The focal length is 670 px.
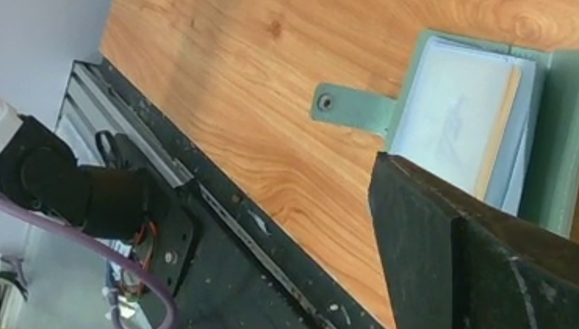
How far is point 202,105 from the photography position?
0.55 meters

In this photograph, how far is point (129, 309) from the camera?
60.2 centimetres

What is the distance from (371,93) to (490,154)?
0.09 meters

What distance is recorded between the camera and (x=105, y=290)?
2.119ft

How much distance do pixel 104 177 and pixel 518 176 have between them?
0.36 metres

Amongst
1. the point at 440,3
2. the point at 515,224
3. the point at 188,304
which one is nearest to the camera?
the point at 515,224

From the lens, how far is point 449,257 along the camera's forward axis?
0.11 metres

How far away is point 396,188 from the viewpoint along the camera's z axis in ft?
0.44

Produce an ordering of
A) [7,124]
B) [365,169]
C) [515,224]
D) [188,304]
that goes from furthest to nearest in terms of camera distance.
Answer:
1. [188,304]
2. [7,124]
3. [365,169]
4. [515,224]

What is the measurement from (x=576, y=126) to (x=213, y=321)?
326 mm

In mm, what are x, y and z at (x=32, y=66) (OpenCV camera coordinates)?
(-321, -121, 796)

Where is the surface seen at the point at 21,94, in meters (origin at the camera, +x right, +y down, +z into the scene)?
(-0.338, -0.086, 0.806)

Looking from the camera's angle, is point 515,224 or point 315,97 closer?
point 515,224

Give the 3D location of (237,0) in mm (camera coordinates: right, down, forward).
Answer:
(-42, -131, 526)

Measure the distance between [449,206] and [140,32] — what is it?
610 mm

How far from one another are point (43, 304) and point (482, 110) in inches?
25.74

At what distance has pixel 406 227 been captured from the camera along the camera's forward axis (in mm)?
128

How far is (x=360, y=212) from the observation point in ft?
1.29

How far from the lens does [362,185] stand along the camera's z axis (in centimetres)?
39.3

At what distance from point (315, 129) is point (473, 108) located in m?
0.13

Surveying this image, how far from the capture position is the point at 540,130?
29.0 centimetres

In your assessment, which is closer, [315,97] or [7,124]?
[315,97]
